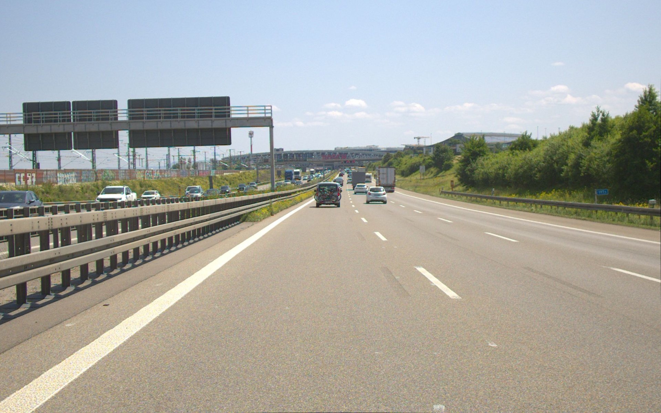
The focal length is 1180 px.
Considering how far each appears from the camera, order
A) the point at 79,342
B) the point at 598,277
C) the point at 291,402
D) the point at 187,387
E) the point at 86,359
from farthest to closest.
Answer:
the point at 598,277
the point at 79,342
the point at 86,359
the point at 187,387
the point at 291,402

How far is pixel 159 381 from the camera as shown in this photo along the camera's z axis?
30.6ft

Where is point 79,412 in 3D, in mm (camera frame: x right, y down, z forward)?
(-1687, 1419, 7998)

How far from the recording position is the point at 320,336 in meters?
12.2

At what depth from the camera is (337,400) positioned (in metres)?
8.46

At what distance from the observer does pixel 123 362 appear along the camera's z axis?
10.2 m

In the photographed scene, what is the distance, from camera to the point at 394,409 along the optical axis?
26.8ft

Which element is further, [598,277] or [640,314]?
[598,277]

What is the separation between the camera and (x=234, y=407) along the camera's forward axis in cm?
820

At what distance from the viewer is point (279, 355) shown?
10897 millimetres

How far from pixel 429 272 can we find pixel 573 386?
39.9 feet

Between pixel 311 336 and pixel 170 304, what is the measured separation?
3630 mm

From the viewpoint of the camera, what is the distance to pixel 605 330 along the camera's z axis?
1272 centimetres

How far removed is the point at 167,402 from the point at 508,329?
215 inches

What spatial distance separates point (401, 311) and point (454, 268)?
26.1 ft

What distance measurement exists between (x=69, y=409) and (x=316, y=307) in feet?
23.6

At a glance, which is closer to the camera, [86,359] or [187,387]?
[187,387]

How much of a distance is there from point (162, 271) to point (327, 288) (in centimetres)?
460

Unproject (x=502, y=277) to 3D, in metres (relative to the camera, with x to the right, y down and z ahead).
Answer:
(2.99, 1.28, 20.19)

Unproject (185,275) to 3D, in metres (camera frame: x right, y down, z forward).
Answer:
(-2.48, 1.26, 20.47)

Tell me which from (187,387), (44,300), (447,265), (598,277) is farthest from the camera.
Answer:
(447,265)

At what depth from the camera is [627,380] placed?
9446 millimetres

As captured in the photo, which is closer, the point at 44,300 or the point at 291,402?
the point at 291,402
